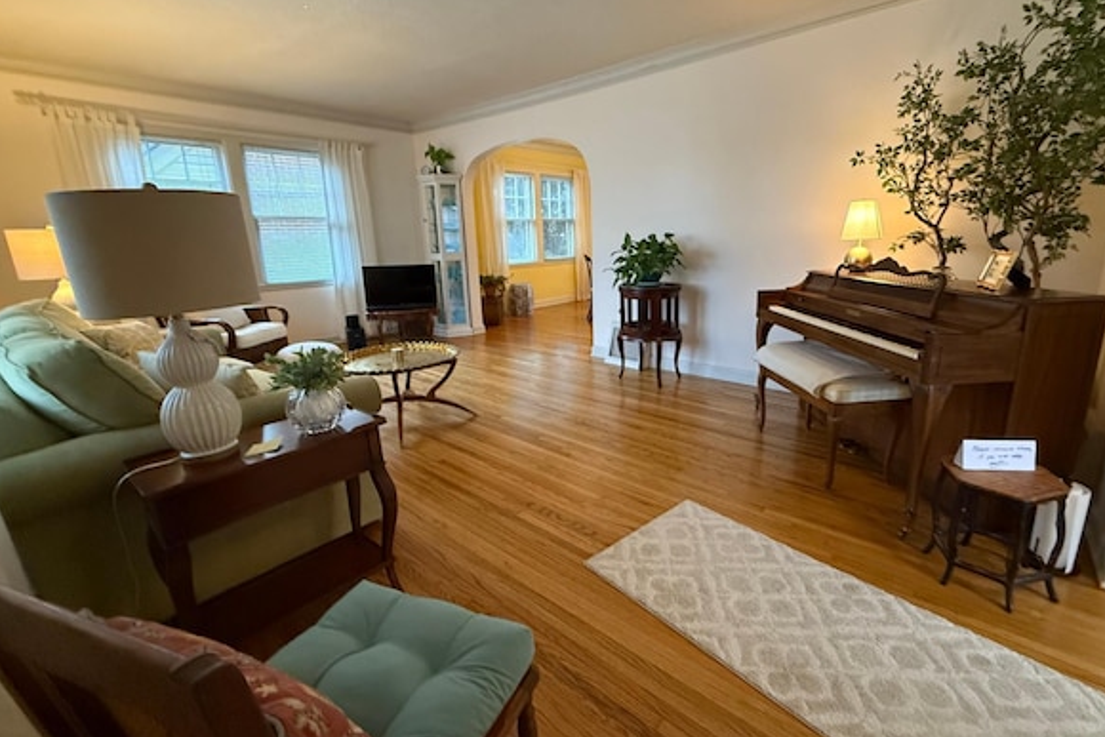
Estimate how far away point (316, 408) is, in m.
1.625
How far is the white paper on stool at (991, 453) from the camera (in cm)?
177.8
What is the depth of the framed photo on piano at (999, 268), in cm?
213.7
